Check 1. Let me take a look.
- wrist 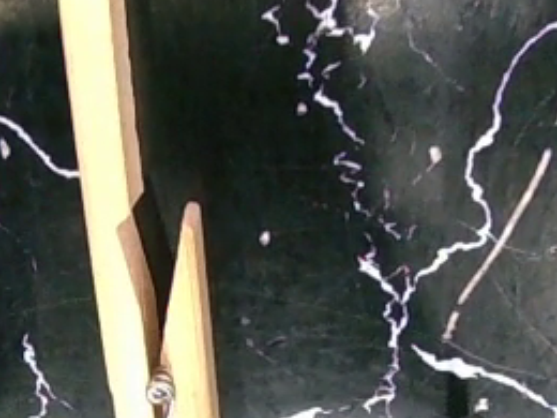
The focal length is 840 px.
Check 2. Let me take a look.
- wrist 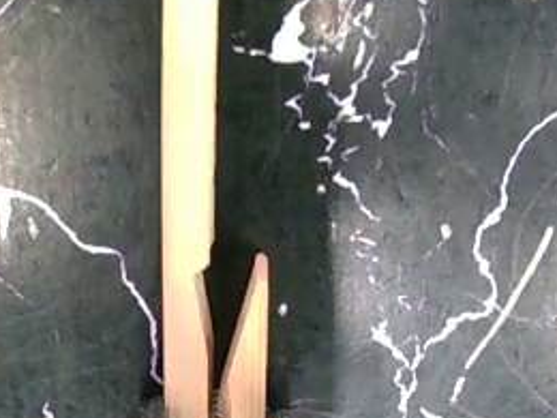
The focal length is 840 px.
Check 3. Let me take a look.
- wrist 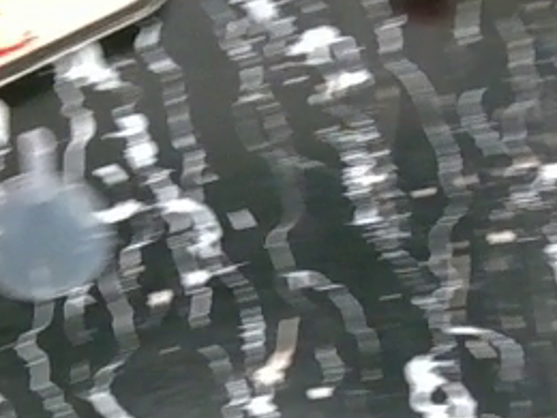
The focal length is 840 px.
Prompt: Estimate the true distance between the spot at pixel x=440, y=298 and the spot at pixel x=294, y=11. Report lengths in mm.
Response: 177

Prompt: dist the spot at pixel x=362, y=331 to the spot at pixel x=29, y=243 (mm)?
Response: 169

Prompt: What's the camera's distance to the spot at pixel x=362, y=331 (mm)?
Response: 418

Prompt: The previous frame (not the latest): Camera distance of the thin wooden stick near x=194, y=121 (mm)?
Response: 126

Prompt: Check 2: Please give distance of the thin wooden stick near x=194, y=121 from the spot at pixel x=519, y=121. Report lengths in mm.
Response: 52

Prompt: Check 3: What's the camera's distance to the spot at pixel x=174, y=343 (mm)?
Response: 393

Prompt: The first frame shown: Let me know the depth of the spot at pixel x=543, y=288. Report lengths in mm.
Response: 143

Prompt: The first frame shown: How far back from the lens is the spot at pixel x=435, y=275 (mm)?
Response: 142

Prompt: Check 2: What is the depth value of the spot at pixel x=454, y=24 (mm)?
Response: 132

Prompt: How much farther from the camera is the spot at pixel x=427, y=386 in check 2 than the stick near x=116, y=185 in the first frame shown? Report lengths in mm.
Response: 25

